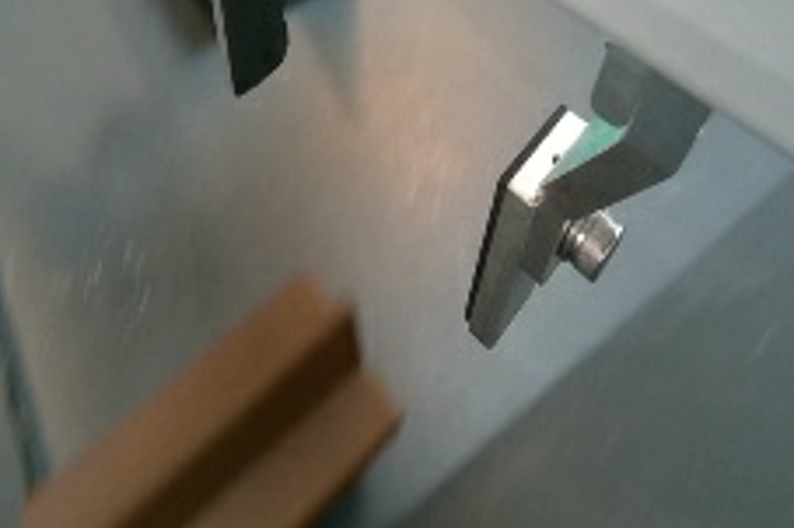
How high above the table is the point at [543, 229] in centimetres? 9.8
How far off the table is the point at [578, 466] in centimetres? 3.6
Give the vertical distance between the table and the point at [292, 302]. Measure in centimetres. 3.9
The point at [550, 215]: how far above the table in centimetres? 10.1
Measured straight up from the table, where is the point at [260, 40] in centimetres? 8.0
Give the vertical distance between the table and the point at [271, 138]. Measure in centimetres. 0.0
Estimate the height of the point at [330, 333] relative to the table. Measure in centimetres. 4.8
